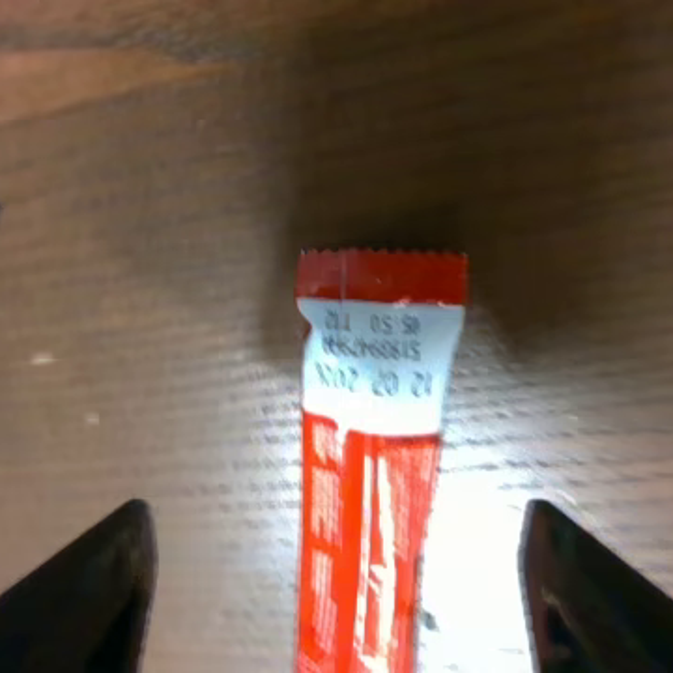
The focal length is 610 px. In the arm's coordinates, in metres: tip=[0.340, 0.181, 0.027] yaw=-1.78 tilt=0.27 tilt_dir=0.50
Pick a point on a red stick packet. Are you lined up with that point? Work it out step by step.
Red stick packet: pixel (382, 300)
Going straight down, the gripper lands at: (352, 490)
Offset right in the image: about 0.004 m
Offset up in the image: about 0.037 m
Image right, in the arm's axes = (cos(yaw), sin(yaw)) = (cos(-1.78), sin(-1.78)) = (-0.208, -0.978)
Image up, in the arm's axes = (-sin(yaw), cos(yaw)) = (0.978, -0.208)
Move = offset right * image right + offset up * image up = 0.004 * (-0.208, -0.978) + 0.037 * (0.978, -0.208) = (0.035, -0.012) m
Target = tip + move = (0.340, 0.181) + (0.035, -0.012) = (0.375, 0.169) m
Distance to move = sqrt(0.035^2 + (-0.012)^2) = 0.037 m
Lined up (within 0.02 m)? 0.037 >= 0.02, so no
